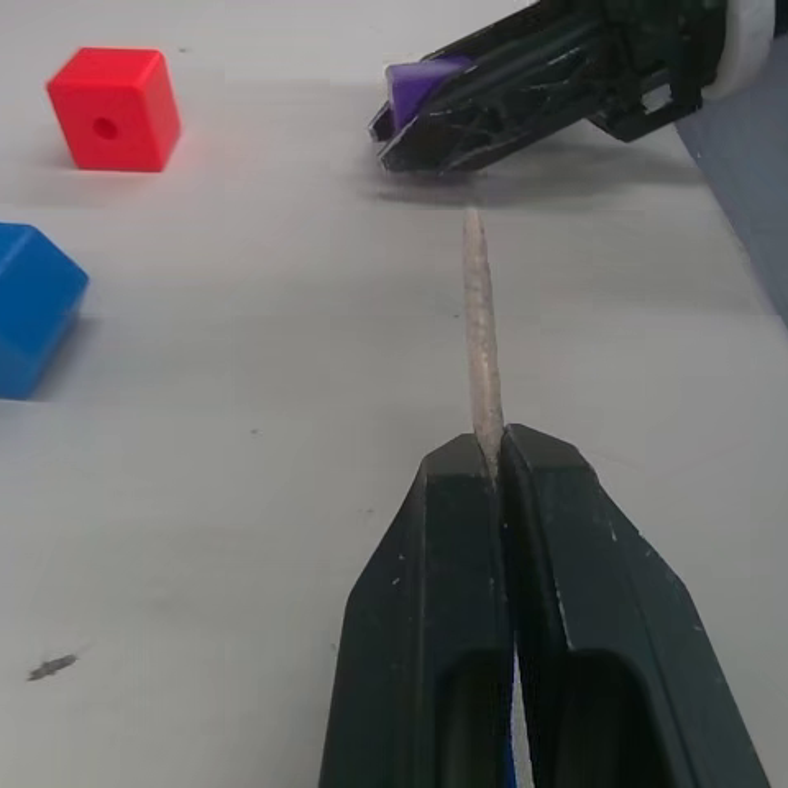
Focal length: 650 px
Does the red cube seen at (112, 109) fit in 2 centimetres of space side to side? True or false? false
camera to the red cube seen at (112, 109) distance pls 19.7 centimetres
